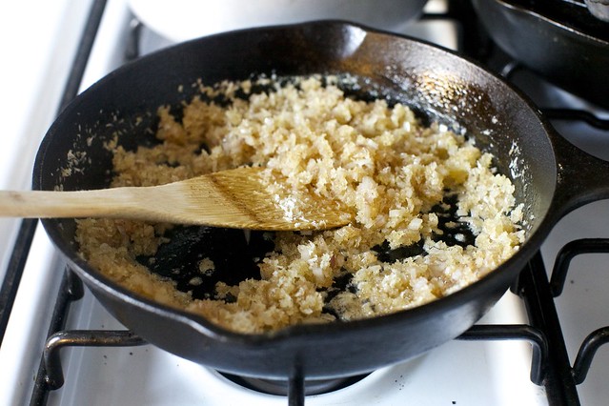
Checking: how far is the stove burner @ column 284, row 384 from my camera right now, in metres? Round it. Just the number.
0.47
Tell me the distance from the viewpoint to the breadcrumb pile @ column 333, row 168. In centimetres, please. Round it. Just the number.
53
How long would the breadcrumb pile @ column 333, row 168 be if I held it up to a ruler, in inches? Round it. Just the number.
9
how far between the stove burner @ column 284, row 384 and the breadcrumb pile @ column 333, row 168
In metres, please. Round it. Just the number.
0.12
